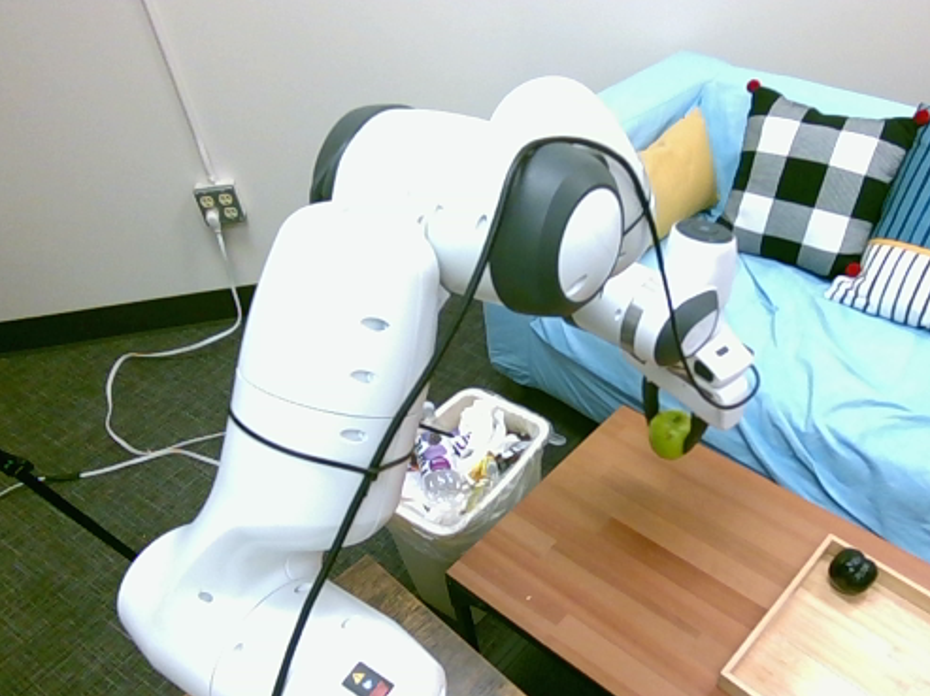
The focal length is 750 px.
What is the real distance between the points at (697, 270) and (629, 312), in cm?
8.8
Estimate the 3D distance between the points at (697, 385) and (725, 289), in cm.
14.6
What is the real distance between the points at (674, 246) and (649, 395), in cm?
28.7
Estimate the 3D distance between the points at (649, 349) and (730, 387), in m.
0.159
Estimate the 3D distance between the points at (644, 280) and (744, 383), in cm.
20.9
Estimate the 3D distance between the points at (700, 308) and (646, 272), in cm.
7.7
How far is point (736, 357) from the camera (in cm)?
93.2
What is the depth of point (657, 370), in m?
1.032
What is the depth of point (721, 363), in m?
0.924
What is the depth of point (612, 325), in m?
0.848
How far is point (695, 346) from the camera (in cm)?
85.1
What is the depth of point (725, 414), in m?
0.954
